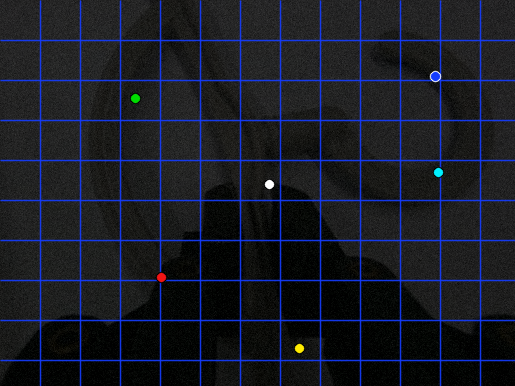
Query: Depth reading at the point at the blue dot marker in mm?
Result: 134
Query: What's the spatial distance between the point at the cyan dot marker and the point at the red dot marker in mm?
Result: 101
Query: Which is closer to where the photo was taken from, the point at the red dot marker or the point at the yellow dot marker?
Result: point at the red dot marker
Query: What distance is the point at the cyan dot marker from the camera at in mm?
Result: 122
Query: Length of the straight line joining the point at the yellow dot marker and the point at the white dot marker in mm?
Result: 44
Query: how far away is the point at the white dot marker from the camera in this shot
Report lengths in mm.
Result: 101
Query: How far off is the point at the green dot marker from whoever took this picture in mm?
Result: 122
